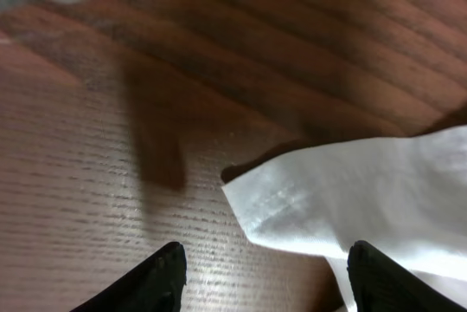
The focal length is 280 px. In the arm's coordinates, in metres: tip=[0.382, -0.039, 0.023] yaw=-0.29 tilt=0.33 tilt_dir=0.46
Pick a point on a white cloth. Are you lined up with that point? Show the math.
White cloth: pixel (434, 195)
Where the gripper would land: (251, 221)
Offset right in the picture: about 0.085 m
Offset up in the picture: about 0.008 m
Picture right, in the arm's axes = (cos(yaw), sin(yaw)) = (cos(-0.29), sin(-0.29)) = (0.958, -0.286)
Picture up, in the arm's axes = (-sin(yaw), cos(yaw)) = (0.286, 0.958)
Move = offset right * picture right + offset up * picture up = 0.085 * (0.958, -0.286) + 0.008 * (0.286, 0.958) = (0.084, -0.017) m
New position = tip + move = (0.382, -0.039) + (0.084, -0.017) = (0.466, -0.056) m
Length of the move = sqrt(0.084^2 + (-0.017)^2) = 0.086 m
Lined up (within 0.02 m)? 0.086 >= 0.02, so no
